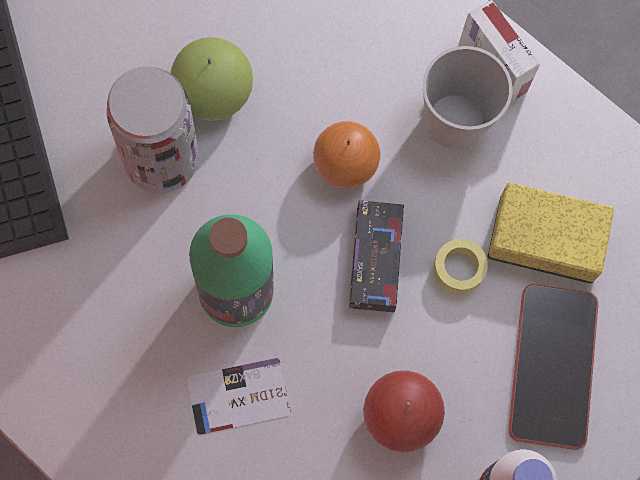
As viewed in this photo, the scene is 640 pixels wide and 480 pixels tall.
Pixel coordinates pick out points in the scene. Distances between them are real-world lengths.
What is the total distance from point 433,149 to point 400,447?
297mm

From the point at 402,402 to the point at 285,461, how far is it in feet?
0.415

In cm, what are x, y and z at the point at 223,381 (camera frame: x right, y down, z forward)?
(-8.7, 12.8, 115.5)

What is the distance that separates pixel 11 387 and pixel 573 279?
525mm

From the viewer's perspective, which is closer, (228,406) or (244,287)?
(244,287)

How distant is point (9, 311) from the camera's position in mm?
1169

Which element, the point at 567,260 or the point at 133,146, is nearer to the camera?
the point at 133,146

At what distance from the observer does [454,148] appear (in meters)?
1.224

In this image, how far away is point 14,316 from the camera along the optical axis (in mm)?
1168

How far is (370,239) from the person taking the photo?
3.853ft

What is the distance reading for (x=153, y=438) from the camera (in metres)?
1.140

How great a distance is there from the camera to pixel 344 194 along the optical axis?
47.64 inches

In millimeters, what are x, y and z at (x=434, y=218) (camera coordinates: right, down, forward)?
(108, -20, 1206)

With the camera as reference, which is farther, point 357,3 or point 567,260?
point 357,3

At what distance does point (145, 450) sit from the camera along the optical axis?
1.137 m

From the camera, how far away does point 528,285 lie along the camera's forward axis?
118.3cm

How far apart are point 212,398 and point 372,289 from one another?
17.5 cm
